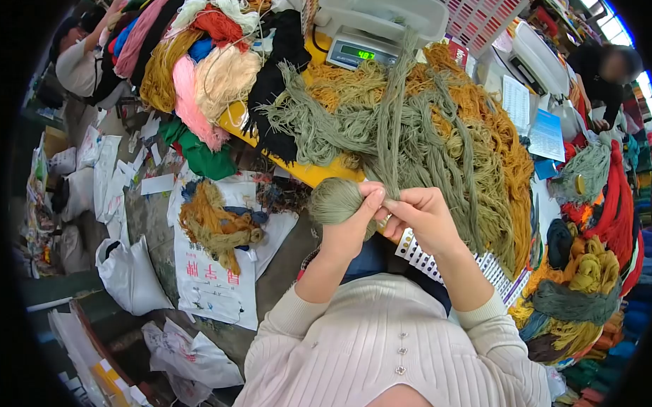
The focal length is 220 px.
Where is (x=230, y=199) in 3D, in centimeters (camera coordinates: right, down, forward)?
(-48.8, -2.0, 103.0)

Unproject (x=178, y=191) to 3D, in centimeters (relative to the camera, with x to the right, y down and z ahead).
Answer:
(-87.7, -6.9, 106.5)

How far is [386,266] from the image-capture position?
1.770 feet

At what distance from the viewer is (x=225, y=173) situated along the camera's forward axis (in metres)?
0.728

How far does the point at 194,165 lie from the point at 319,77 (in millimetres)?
558

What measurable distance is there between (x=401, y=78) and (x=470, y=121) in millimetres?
168

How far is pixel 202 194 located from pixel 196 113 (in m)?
0.728

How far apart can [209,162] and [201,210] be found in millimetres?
416

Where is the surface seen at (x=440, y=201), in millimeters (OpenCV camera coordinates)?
(129, -2, 221)

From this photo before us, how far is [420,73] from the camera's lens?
37.4cm

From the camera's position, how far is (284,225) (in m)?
1.022

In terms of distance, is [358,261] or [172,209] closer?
[358,261]

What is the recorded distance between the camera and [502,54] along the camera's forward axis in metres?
0.411

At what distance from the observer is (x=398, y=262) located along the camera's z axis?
54.0 centimetres

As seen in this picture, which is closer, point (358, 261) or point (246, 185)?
point (358, 261)

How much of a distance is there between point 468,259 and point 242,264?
40.72 inches

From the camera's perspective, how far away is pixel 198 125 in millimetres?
450

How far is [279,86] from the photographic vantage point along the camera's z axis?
1.367 ft

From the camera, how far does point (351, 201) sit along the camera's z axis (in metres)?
0.241

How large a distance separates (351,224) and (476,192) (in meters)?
0.284

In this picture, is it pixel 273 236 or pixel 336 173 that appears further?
pixel 273 236
